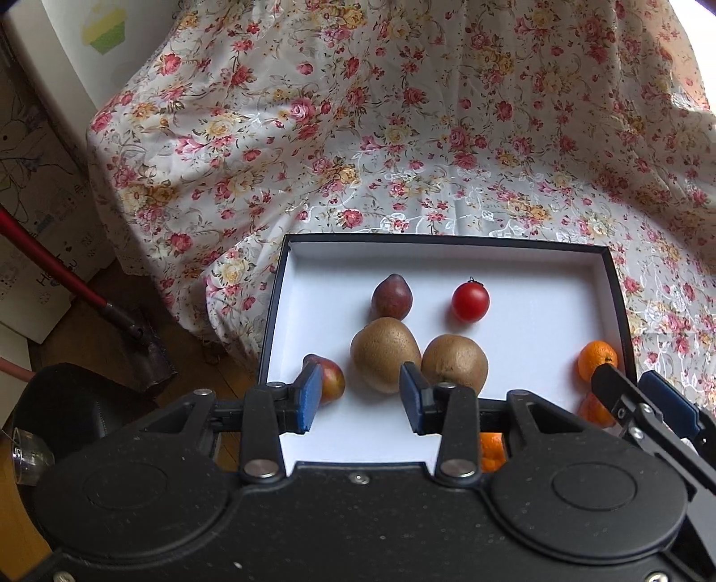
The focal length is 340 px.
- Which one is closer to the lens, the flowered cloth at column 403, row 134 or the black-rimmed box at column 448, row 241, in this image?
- The black-rimmed box.
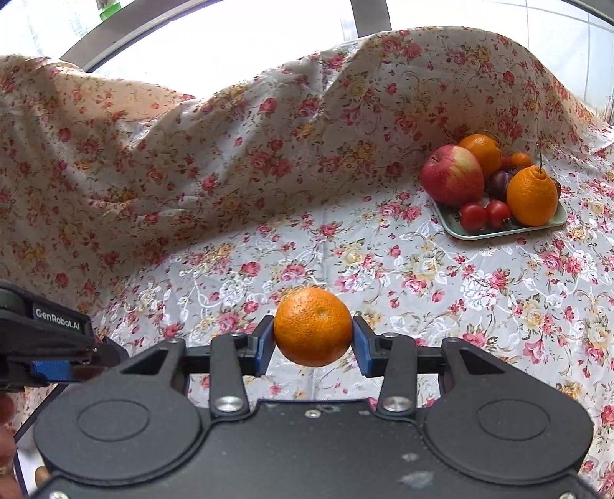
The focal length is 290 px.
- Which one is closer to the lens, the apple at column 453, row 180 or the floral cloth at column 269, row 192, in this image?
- The apple.
